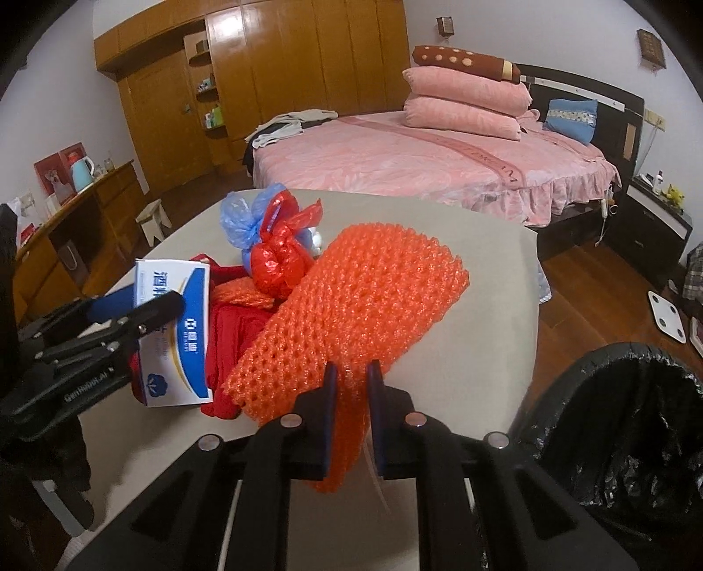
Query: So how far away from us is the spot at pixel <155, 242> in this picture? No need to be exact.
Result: ~165 cm
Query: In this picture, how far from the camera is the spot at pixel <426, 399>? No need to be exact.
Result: ~17 cm
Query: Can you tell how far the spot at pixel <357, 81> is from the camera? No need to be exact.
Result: ~243 cm
